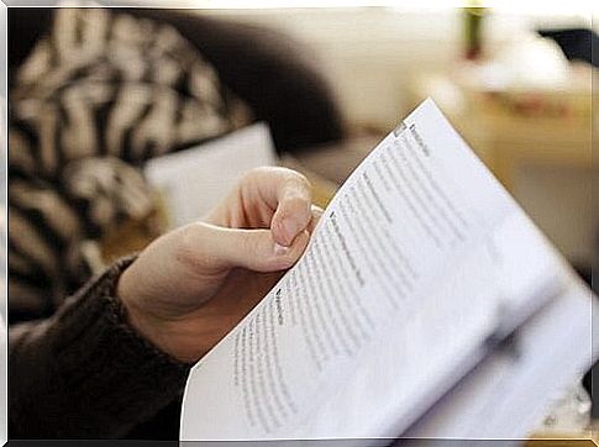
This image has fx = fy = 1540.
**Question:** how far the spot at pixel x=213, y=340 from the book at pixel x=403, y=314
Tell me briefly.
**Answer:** Looks like 0.173 m.

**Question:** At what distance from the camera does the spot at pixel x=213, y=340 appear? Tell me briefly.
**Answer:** Maybe 0.987 m.

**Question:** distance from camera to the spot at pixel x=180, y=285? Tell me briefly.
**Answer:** Close to 0.998 m.

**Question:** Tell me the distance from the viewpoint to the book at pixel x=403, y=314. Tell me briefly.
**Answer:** 0.860 m.

